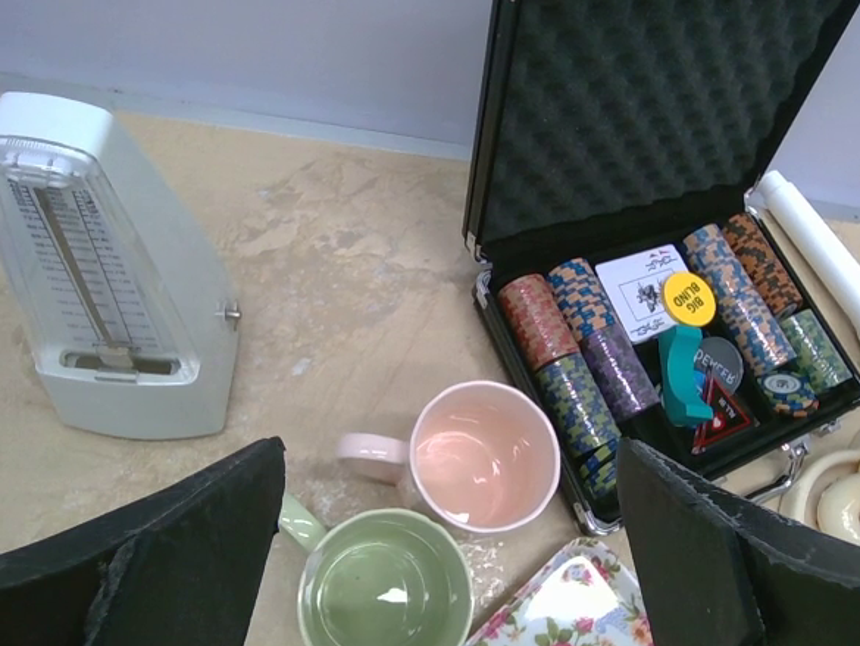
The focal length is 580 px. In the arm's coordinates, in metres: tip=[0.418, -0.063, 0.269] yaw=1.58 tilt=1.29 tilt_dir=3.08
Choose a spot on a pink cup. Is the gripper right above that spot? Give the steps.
Pink cup: pixel (478, 459)
Spot straight below the gripper: (373, 556)
Error right in the image ≈ 0.070 m
Error up in the image ≈ 0.067 m
Image right, in the arm's axes = (cos(yaw), sin(yaw)) = (cos(1.58), sin(1.58)) = (-0.009, 1.000)
Image up, in the arm's axes = (-sin(yaw), cos(yaw)) = (-1.000, -0.009)
Move = error right × image right + error up × image up = 0.070 × (-0.009, 1.000) + 0.067 × (-1.000, -0.009) = (-0.068, 0.069) m
Goal = tip + move = (0.418, -0.063) + (-0.068, 0.069) = (0.350, 0.006) m
Distance to move = √((-0.068)² + 0.069²) = 0.097 m
Lined up (within 0.02 m)? 0.097 ≥ 0.02, so no
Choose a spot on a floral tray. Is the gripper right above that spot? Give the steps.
Floral tray: pixel (569, 643)
Spot straight below the gripper: (373, 556)
Error right in the image ≈ 0.134 m
Error up in the image ≈ -0.050 m
Image right, in the arm's axes = (cos(yaw), sin(yaw)) = (cos(1.58), sin(1.58)) = (-0.009, 1.000)
Image up, in the arm's axes = (-sin(yaw), cos(yaw)) = (-1.000, -0.009)
Move = error right × image right + error up × image up = 0.134 × (-0.009, 1.000) + (-0.050) × (-1.000, -0.009) = (0.049, 0.134) m
Goal = tip + move = (0.418, -0.063) + (0.049, 0.134) = (0.467, 0.071) m
Distance to move = √(0.049² + 0.134²) = 0.143 m
Lined up (within 0.02 m)? 0.143 ≥ 0.02, so no
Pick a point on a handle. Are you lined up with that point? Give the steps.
Handle: pixel (371, 448)
Spot straight below the gripper: (373, 556)
Error right in the image ≈ -0.010 m
Error up in the image ≈ 0.049 m
Image right, in the arm's axes = (cos(yaw), sin(yaw)) = (cos(1.58), sin(1.58)) = (-0.009, 1.000)
Image up, in the arm's axes = (-sin(yaw), cos(yaw)) = (-1.000, -0.009)
Move = error right × image right + error up × image up = -0.010 × (-0.009, 1.000) + 0.049 × (-1.000, -0.009) = (-0.049, -0.010) m
Goal = tip + move = (0.418, -0.063) + (-0.049, -0.010) = (0.369, -0.073) m
Distance to move = √((-0.049)² + (-0.010)²) = 0.050 m
Lined up (within 0.02 m)? 0.050 ≥ 0.02, so no
